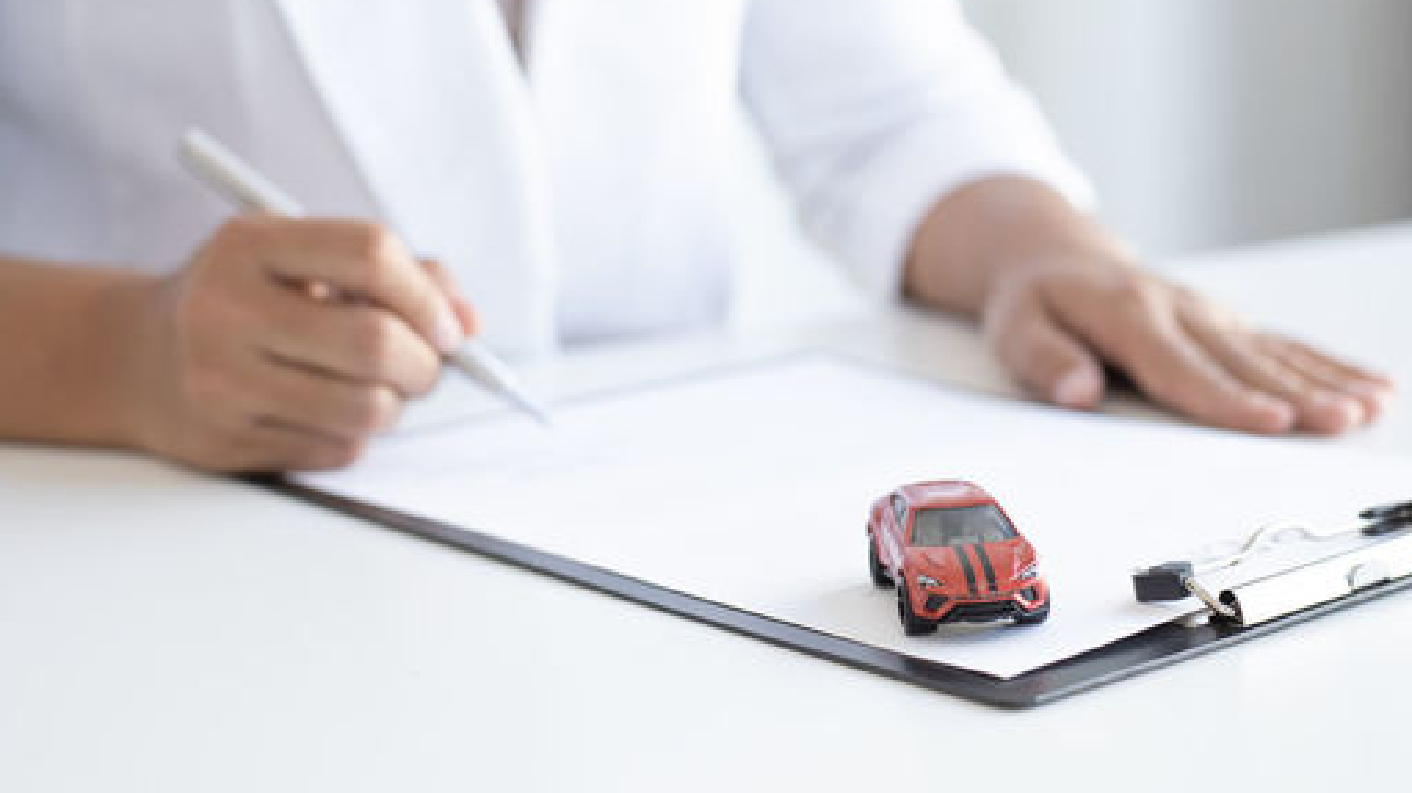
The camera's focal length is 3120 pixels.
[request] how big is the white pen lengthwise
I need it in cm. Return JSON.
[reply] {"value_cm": 14.4}
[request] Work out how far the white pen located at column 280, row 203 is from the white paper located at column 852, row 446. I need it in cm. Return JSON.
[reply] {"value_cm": 20.5}
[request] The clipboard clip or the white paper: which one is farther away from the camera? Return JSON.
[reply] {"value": "white paper"}
